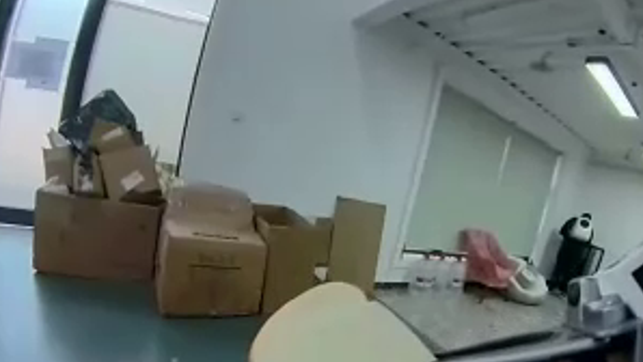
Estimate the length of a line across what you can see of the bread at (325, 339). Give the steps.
True size ≈ 10.8 cm
Edge pixels: (250, 348), (409, 329)
Size in the image = √((409 - 250)² + (348 - 329)²) = 160 px
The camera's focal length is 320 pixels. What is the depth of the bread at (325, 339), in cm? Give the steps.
Distance = focal length × true size / size in the image = 320 × 10.8 / 160 = 21.6 cm
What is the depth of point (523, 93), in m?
4.026
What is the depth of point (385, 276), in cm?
376.4
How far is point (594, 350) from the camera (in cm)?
15.6
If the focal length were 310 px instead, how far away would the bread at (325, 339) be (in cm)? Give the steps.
Distance = focal length × true size / size in the image = 310 × 10.8 / 160 = 20.9 cm
